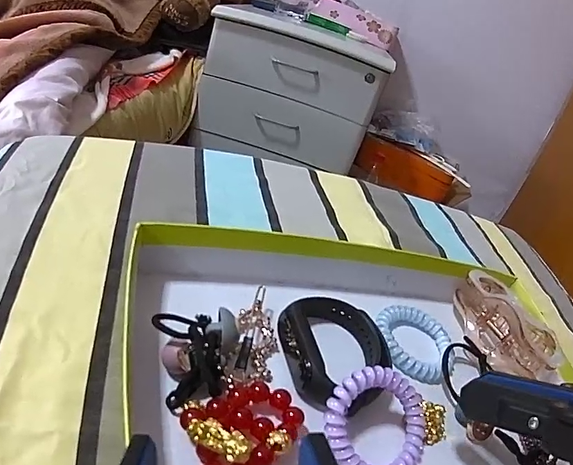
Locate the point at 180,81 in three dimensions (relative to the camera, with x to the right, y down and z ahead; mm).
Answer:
(-226, -353, 913)

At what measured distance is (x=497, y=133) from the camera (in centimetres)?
131.9

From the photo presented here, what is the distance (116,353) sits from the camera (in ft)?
0.573

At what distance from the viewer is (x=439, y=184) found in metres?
1.223

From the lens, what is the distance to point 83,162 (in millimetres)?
301

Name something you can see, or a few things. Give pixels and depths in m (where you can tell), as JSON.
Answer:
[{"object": "hair pin", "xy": [257, 334], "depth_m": 0.197}, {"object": "purple coil tie", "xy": [378, 425]}, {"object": "white nightstand", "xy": [295, 82], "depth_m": 0.917}, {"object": "black wristband", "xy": [329, 356]}, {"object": "blue coil tie", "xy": [412, 342]}]

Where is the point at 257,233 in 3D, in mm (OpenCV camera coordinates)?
(-15, 1, 226)

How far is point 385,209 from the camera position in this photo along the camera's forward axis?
392 millimetres

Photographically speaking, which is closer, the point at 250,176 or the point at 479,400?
the point at 479,400

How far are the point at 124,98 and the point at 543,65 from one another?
1.282 meters

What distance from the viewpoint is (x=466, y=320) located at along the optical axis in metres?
0.264

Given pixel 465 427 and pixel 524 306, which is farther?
pixel 524 306

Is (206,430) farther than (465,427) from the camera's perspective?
No

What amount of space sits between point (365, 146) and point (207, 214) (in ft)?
3.330

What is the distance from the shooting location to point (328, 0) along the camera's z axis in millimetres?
1096

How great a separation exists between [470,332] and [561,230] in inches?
39.48

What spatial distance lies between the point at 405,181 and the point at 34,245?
3.729 ft

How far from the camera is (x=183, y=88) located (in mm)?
920
